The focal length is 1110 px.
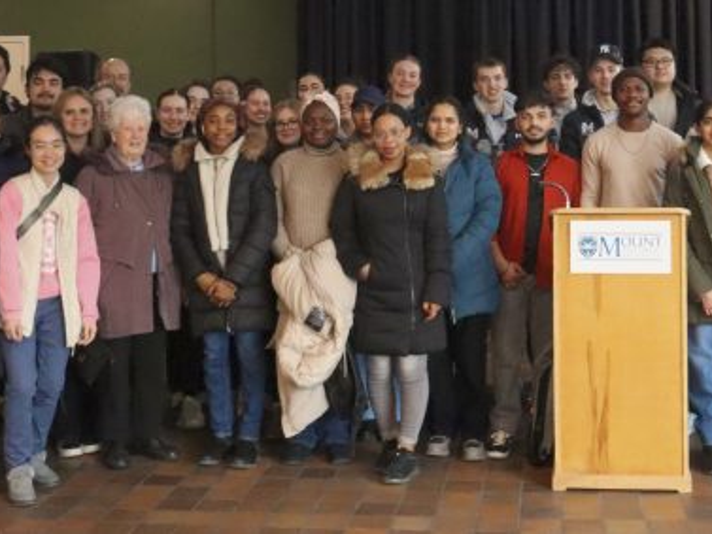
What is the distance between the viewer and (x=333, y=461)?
4283 millimetres

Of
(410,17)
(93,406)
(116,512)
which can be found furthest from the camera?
(410,17)

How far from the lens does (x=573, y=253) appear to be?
11.9ft

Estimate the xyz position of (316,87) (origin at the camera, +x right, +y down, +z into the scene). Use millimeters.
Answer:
(-196, -915, 5683)

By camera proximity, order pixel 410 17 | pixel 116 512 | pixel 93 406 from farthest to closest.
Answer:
pixel 410 17 > pixel 93 406 > pixel 116 512

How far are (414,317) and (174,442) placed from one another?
4.41 feet

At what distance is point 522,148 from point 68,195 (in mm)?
1691

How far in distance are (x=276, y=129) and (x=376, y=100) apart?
88cm

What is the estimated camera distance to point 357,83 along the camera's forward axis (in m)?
6.13

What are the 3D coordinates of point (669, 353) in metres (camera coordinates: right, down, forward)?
(1.04, 0.29, 3.60)

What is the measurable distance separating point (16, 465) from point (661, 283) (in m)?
2.26

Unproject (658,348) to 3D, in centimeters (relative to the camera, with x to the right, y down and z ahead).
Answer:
(100, 27, 361)

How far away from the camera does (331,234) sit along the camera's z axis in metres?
4.12

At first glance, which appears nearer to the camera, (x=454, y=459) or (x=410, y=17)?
(x=454, y=459)

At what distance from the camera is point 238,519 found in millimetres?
3571

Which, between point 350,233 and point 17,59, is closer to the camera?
point 350,233

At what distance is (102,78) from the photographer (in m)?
6.10

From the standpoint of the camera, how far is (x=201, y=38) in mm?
7931

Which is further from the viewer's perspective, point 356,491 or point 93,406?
point 93,406

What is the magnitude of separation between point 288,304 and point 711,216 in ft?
5.06

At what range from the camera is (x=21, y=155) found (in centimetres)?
407

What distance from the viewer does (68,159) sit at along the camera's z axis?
167 inches

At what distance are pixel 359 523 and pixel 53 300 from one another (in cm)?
128
